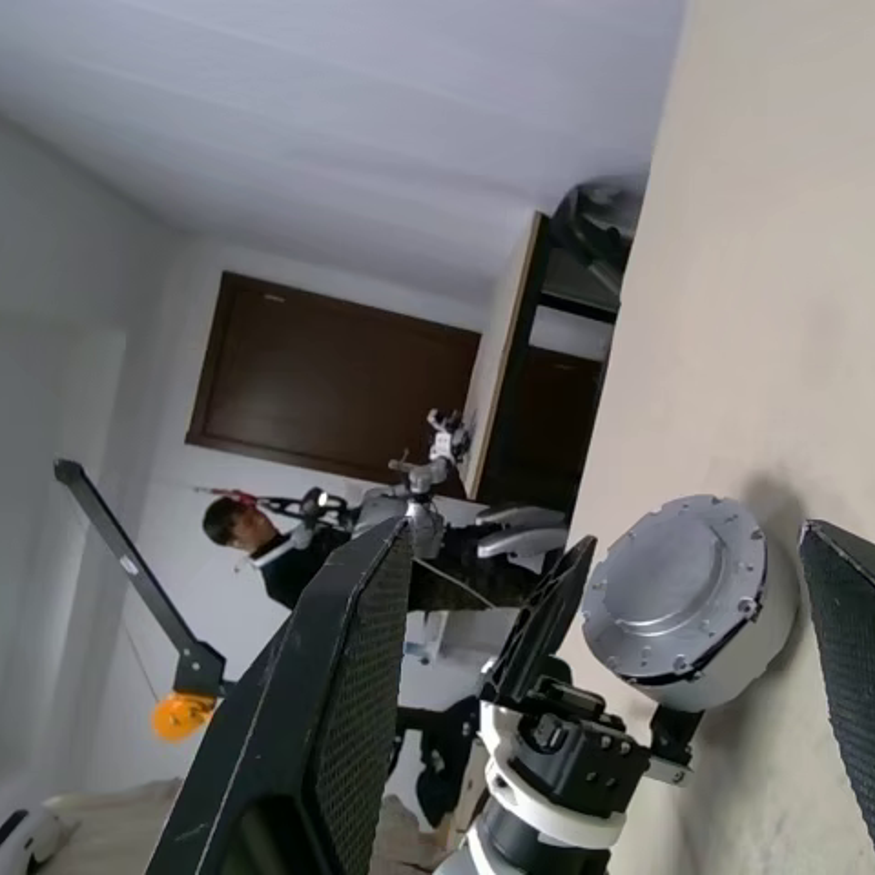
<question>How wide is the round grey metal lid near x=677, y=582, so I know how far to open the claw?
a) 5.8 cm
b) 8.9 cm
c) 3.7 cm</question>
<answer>b) 8.9 cm</answer>
